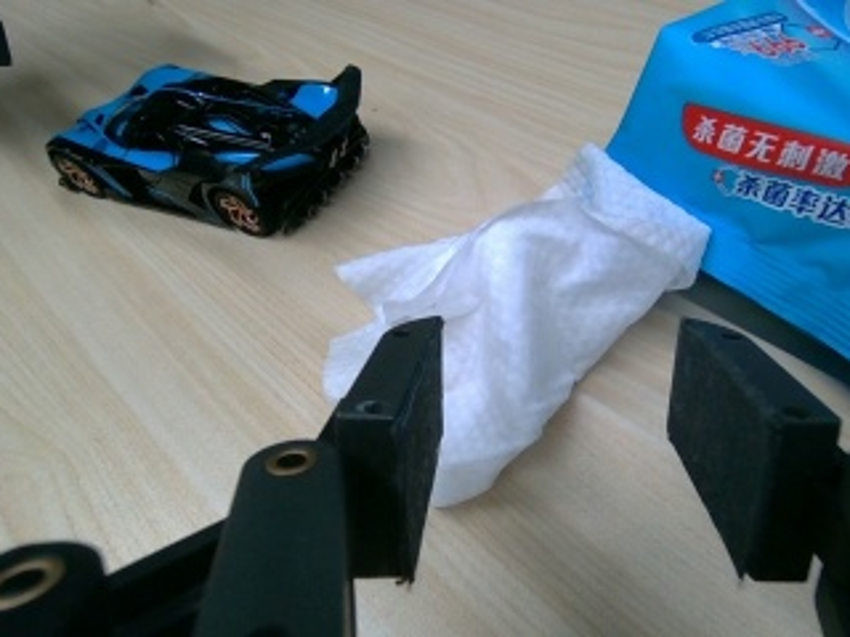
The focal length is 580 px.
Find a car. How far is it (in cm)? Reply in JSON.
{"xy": [227, 152], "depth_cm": 21.0}
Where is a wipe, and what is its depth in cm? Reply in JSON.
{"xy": [537, 285], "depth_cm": 11.6}
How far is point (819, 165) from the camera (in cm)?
13.0
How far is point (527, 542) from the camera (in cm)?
13.4
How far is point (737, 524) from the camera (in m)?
0.08
